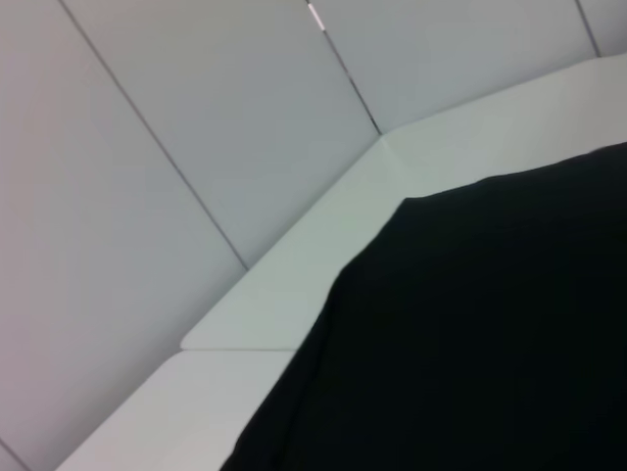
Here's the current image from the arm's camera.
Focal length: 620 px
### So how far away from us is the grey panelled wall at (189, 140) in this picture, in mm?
Maybe 938 millimeters.

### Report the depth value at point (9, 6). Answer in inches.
Maybe 31.0 inches.

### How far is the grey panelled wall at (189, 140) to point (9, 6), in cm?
Approximately 28.5 centimeters.

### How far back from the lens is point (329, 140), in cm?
Looks like 111.6 centimeters.

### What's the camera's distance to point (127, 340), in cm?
87.5 centimeters or so.

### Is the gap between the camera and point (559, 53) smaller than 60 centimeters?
no

